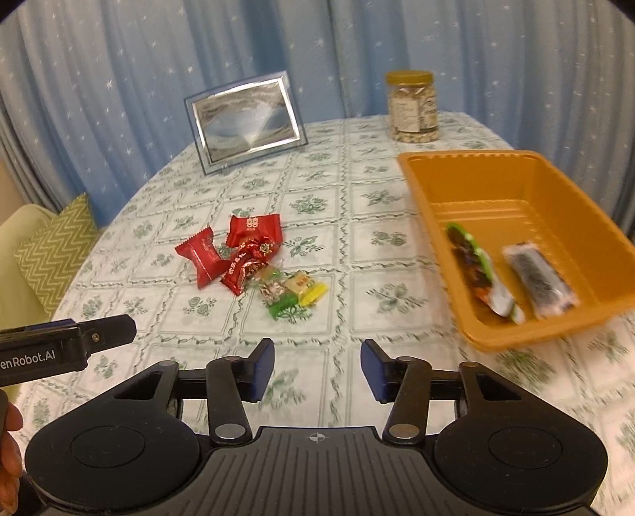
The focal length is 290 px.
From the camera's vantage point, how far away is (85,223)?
2.582 feet

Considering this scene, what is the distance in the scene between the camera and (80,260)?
30.63 inches

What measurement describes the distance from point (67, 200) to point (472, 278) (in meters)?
1.47

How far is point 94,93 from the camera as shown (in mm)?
650

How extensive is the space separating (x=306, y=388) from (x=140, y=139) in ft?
3.28

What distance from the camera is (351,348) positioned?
0.23m

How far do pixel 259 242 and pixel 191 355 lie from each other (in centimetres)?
14.6

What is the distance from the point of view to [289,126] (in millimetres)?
545

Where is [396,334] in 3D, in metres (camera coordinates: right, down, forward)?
(0.066, 0.049, 0.236)

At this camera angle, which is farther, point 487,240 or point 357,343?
point 487,240

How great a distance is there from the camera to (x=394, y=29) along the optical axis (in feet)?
1.88

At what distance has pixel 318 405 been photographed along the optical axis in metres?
0.20

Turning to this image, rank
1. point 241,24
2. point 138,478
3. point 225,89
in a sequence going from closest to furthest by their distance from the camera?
point 138,478 < point 225,89 < point 241,24

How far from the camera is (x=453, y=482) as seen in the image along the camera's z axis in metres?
0.04

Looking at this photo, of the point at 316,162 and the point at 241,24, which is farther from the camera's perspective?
the point at 241,24

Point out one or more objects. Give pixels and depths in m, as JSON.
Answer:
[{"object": "orange tray", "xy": [468, 179], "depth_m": 0.333}]

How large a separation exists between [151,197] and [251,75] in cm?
45.5

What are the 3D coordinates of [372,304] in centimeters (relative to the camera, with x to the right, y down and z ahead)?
(5.0, 2.6, 26.4)
